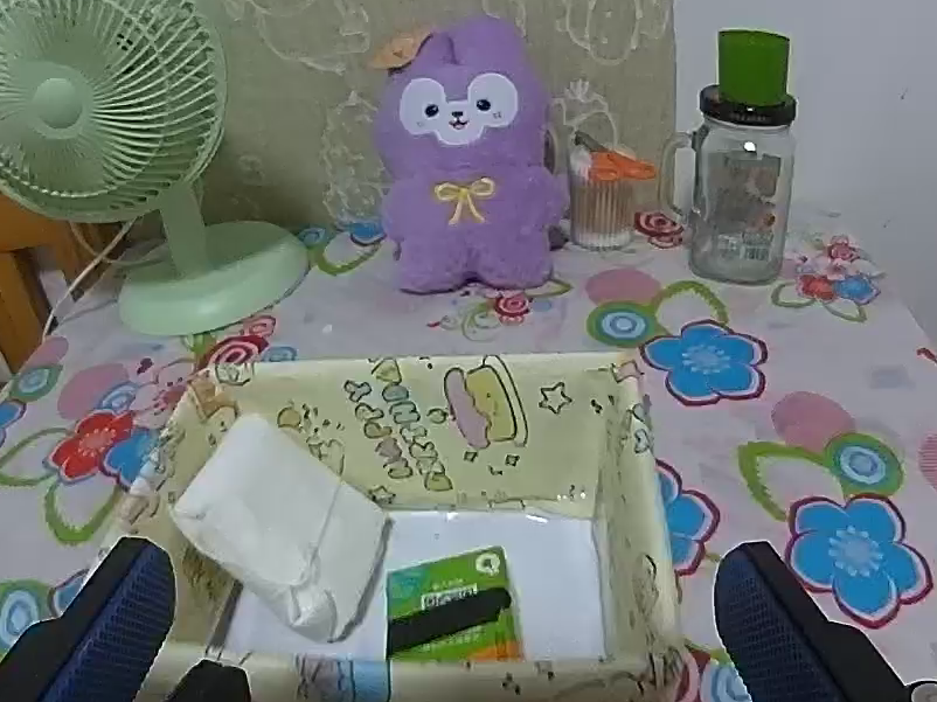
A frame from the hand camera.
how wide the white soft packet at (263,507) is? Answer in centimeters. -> 9 cm
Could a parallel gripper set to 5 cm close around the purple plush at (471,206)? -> no
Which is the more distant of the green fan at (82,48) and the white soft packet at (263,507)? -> the green fan
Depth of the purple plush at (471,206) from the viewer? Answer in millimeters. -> 516 mm
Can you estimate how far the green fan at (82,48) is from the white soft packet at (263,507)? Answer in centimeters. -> 30 cm
